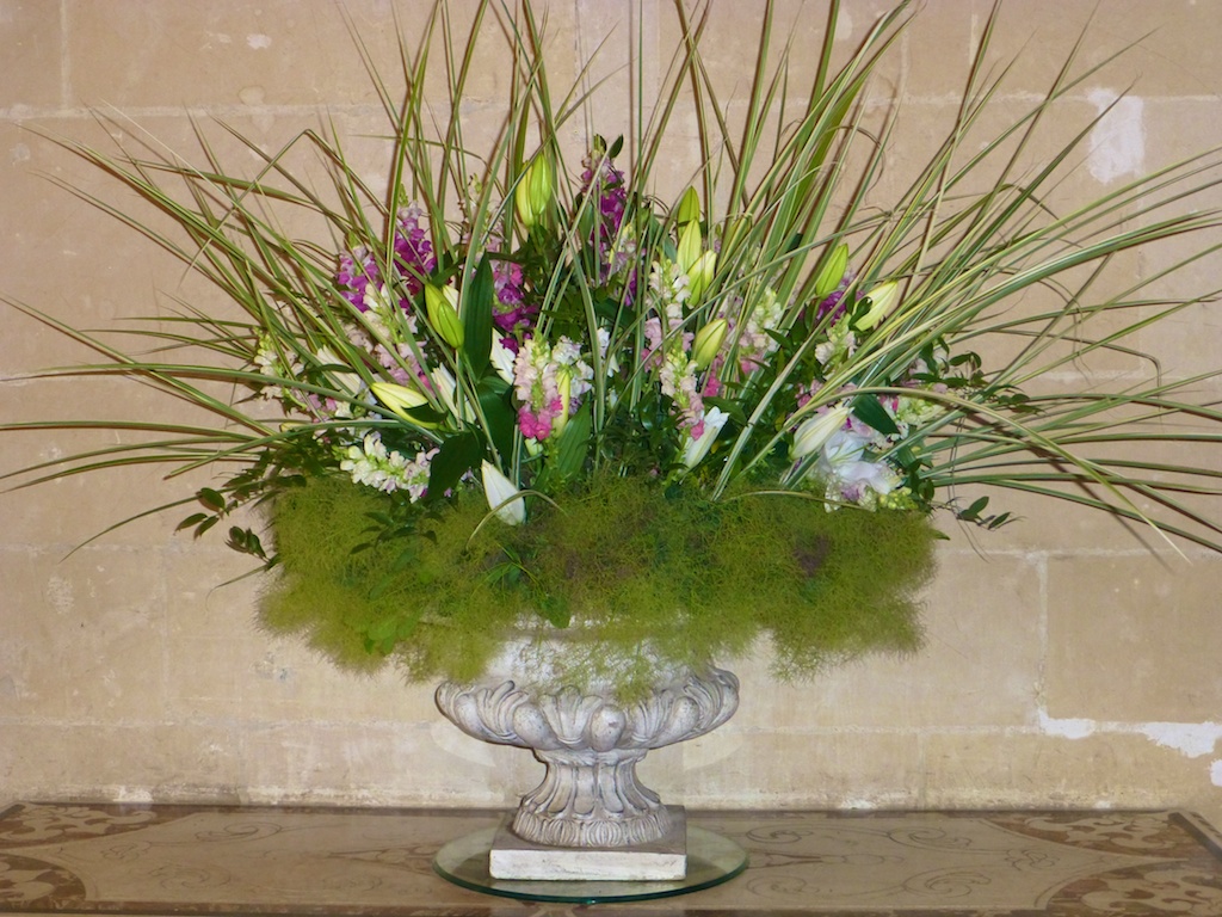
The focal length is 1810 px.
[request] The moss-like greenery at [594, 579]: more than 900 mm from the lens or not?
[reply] Yes
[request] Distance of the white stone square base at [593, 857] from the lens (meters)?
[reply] Maybe 2.217 m.
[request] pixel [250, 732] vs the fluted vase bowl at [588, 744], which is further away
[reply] I think pixel [250, 732].
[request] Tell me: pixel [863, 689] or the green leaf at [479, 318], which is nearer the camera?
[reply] Pretty sure it's the green leaf at [479, 318].
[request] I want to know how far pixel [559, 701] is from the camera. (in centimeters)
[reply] 215.6 cm, roughly.
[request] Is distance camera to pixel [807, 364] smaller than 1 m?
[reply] No
